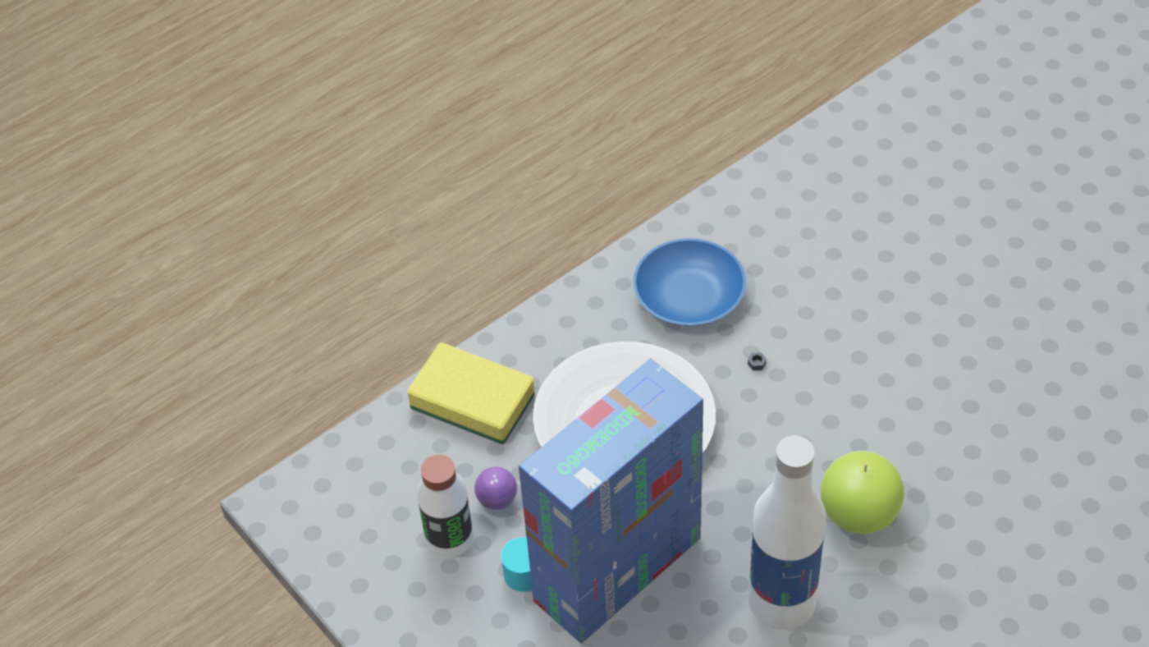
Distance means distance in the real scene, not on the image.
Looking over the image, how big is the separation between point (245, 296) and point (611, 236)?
0.558 m

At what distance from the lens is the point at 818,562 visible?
1636 mm

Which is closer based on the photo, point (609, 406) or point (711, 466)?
point (609, 406)

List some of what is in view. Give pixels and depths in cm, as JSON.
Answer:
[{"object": "bottle", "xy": [444, 507], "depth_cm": 169.4}, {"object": "nut", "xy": [757, 357], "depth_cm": 187.9}]

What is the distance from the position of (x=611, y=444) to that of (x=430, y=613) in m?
0.274

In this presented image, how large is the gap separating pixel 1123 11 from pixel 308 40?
1510 mm

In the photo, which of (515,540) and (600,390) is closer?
(515,540)

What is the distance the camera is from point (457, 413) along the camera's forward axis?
5.989ft

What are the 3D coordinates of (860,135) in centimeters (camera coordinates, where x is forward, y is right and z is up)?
(206.4, 30.6, 20.0)

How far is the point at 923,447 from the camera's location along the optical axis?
5.939ft

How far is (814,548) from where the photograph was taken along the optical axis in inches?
63.17

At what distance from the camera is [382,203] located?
2.998 meters

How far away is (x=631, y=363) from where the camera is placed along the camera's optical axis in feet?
6.135

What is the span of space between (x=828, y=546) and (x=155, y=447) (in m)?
1.276

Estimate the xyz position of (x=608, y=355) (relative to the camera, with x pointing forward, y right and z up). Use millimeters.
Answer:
(1872, 33, -31)

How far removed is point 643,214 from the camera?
2962 mm

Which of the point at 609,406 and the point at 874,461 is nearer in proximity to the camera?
the point at 609,406

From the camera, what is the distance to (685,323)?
1.885 metres
